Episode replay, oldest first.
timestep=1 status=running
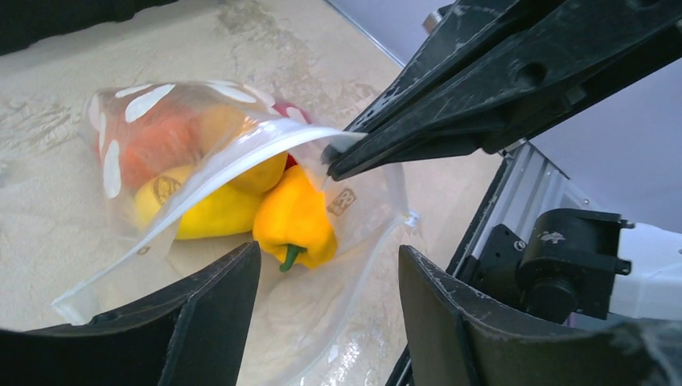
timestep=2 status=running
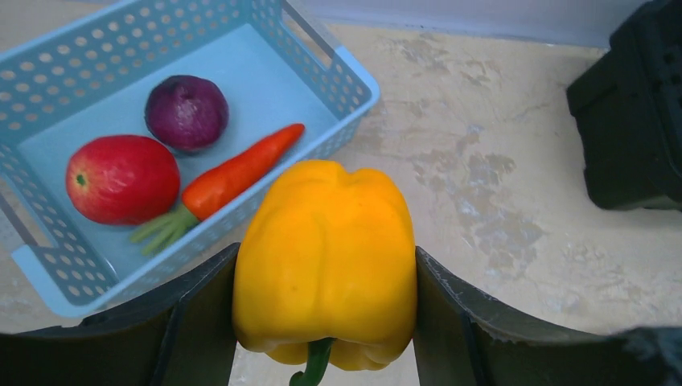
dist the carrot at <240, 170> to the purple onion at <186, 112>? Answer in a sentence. The distance of the carrot at <240, 170> from the purple onion at <186, 112> is about 69 millimetres.
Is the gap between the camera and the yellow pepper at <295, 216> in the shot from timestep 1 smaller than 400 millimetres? Yes
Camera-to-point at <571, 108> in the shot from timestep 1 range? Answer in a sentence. The distance from the camera to the point at <571, 108> in the shot from timestep 1 is 133 millimetres.
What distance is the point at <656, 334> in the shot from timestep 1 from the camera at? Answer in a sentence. The point at <656, 334> in the shot from timestep 1 lies at roughly 32 millimetres from the camera.
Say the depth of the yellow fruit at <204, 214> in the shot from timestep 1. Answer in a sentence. Judging by eye, the yellow fruit at <204, 214> in the shot from timestep 1 is 272 millimetres from the camera.
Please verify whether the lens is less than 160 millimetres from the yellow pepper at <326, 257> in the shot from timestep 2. Yes
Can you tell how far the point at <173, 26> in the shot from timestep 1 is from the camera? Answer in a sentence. Judging by eye, the point at <173, 26> in the shot from timestep 1 is 407 millimetres from the camera.
